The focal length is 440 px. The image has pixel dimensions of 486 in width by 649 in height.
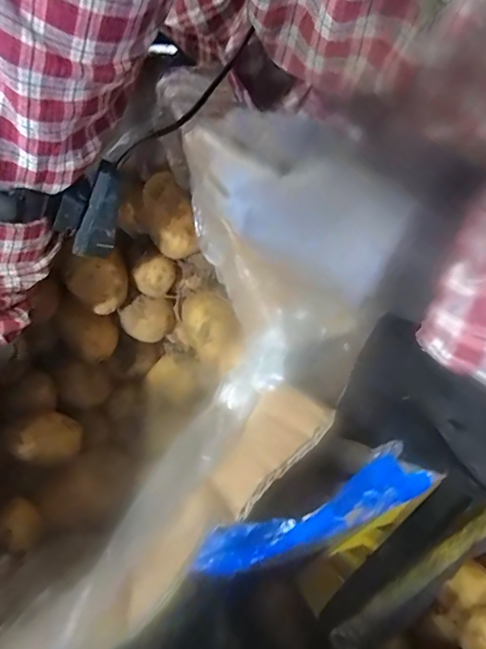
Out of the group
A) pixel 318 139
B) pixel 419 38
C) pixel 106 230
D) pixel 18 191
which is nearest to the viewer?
pixel 419 38

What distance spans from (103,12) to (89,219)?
0.476 feet

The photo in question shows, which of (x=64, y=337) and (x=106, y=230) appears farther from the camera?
(x=64, y=337)

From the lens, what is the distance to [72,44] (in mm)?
220

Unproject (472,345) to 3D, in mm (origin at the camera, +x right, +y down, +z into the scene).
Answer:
(110, 10, 214)

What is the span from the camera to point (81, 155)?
291 mm

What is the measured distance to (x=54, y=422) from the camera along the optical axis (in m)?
0.52

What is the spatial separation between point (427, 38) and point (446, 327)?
0.441 ft

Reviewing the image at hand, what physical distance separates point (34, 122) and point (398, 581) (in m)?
0.43

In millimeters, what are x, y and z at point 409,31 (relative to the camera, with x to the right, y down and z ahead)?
(80, -141, 213)

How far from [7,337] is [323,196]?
1.011ft

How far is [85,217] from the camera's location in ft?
1.07

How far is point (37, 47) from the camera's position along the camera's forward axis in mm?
214

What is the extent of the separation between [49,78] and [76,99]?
0.02 meters

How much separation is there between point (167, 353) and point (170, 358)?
0.01 m

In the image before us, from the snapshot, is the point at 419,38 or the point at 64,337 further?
the point at 64,337

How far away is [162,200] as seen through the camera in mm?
491

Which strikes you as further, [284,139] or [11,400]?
[11,400]

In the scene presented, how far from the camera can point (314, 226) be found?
241mm

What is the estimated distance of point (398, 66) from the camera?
22.2cm

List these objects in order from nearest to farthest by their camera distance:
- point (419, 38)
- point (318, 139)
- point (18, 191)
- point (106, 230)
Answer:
point (419, 38) < point (318, 139) < point (18, 191) < point (106, 230)

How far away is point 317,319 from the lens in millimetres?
299

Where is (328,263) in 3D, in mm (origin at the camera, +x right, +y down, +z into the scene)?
(47, -34, 247)
